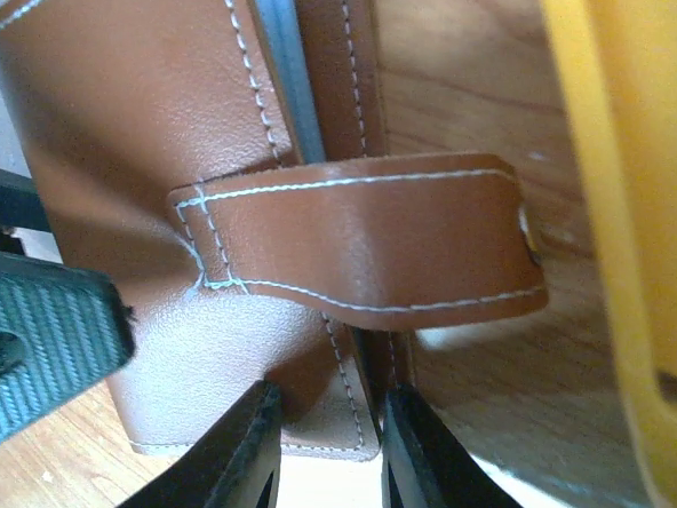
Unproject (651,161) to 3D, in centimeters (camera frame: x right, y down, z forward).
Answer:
(4.5, -1.3, 6.4)

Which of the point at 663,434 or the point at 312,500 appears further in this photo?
the point at 312,500

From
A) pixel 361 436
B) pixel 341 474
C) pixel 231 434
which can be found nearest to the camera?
pixel 231 434

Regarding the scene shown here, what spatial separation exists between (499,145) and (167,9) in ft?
0.21

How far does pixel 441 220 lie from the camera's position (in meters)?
0.06

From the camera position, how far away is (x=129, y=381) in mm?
106

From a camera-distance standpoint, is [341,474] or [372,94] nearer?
[372,94]

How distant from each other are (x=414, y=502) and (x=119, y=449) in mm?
148

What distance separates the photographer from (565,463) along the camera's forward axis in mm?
82

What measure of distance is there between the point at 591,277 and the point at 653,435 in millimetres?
28

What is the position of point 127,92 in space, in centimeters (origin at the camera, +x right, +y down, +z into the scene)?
(-4.0, -3.1, 8.4)

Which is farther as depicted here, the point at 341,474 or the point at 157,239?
the point at 341,474

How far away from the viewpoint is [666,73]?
0.199 ft

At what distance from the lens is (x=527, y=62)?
6.9 centimetres

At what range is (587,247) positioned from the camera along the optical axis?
0.07 meters

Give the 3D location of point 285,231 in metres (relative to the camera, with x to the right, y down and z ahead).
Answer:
(-0.009, -0.004, 0.073)

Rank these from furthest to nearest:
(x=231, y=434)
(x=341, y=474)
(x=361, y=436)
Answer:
1. (x=341, y=474)
2. (x=361, y=436)
3. (x=231, y=434)

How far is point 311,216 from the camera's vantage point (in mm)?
68

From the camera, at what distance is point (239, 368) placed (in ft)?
0.31

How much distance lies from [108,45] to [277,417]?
0.08m

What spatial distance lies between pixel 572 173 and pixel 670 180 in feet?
0.04

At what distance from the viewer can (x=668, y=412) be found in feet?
0.23

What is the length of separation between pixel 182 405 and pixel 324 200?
0.214 feet
